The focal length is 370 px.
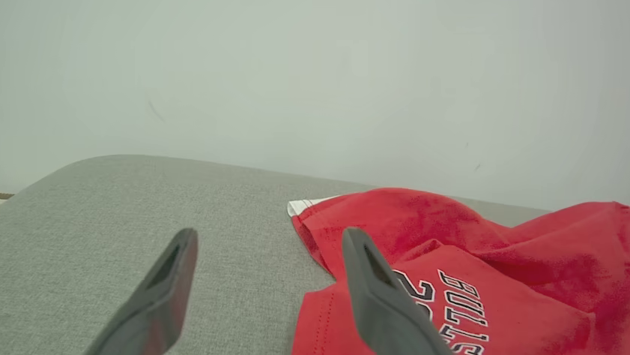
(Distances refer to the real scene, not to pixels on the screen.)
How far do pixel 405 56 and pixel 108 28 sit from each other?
45.9cm

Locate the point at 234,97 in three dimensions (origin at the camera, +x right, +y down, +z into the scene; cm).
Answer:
(-13.2, -13.0, 59.0)

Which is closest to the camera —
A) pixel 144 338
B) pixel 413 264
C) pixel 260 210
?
pixel 144 338

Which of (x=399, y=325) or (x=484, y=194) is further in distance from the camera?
(x=484, y=194)

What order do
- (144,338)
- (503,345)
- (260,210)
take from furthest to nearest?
(260,210)
(503,345)
(144,338)

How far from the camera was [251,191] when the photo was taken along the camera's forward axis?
0.382 metres

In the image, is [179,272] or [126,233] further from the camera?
[126,233]

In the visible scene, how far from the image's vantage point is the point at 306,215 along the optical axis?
0.330 m

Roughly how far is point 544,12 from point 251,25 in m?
0.422

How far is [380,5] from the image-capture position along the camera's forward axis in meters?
0.560

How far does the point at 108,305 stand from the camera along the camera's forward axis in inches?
8.39

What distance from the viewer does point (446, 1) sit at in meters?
0.563

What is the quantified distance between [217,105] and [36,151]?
1.161 feet

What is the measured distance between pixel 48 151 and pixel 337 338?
0.656 metres

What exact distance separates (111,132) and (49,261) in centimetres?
41.7

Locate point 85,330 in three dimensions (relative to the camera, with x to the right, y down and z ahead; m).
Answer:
(-0.136, 0.091, 0.195)

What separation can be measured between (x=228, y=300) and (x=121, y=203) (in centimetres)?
16.6

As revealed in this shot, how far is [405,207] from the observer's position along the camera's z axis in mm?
314

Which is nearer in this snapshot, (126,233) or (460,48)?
(126,233)

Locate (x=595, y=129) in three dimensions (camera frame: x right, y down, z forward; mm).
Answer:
(440, -75, 638)

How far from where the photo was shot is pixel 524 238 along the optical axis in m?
0.285

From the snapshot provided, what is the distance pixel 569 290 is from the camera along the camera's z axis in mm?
254

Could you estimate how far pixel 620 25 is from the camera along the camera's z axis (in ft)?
1.924
